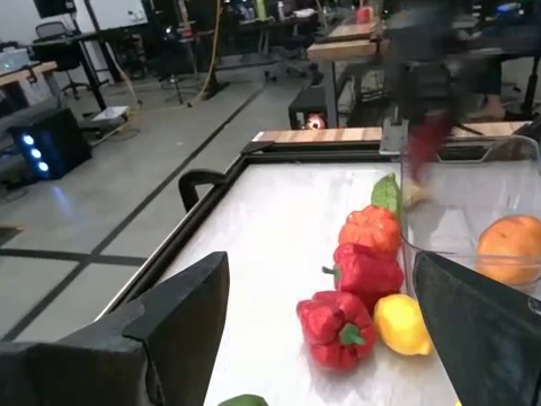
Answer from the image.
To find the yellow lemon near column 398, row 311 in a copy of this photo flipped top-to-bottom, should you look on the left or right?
right

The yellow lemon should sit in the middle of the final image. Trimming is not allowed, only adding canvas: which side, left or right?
right

